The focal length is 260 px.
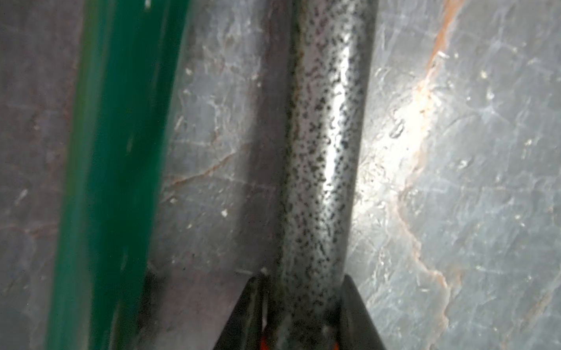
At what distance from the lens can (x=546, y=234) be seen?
0.330 feet

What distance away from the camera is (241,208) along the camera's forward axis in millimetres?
94

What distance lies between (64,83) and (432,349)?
0.16 m

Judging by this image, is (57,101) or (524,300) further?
(524,300)

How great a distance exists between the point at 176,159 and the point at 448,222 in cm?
10.1

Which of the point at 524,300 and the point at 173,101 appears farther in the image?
the point at 524,300

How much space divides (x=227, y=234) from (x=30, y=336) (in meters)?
0.08

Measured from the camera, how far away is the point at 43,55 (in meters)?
0.08

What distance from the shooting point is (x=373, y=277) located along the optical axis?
103 millimetres

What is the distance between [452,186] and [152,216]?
10.7cm

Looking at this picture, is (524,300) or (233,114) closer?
(233,114)

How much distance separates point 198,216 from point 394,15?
9.1 cm

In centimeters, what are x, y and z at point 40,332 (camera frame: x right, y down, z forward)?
(-8.4, 5.1, 10.4)

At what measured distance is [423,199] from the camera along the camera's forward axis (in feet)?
0.31

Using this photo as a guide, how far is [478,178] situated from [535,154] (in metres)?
0.02

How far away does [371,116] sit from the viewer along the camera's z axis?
0.288 ft

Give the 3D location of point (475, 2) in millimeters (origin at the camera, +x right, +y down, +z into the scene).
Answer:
(65, -54, 79)

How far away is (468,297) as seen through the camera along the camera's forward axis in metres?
0.11

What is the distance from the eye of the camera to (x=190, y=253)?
3.85 inches

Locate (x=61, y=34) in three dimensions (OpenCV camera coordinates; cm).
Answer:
(-6.5, -3.9, 7.9)

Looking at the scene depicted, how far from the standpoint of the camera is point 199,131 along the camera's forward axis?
0.09 metres
